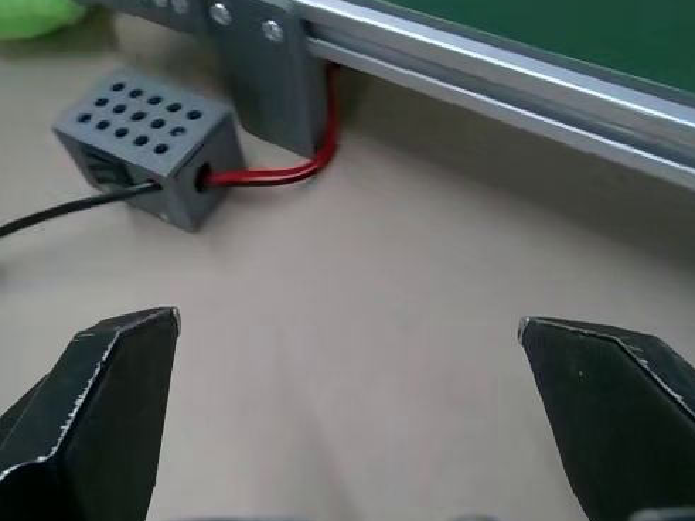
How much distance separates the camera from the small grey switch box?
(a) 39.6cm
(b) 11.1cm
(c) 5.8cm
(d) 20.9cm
d
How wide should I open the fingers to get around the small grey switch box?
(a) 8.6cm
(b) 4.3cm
b
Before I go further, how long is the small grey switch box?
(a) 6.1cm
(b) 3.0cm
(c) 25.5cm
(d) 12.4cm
a
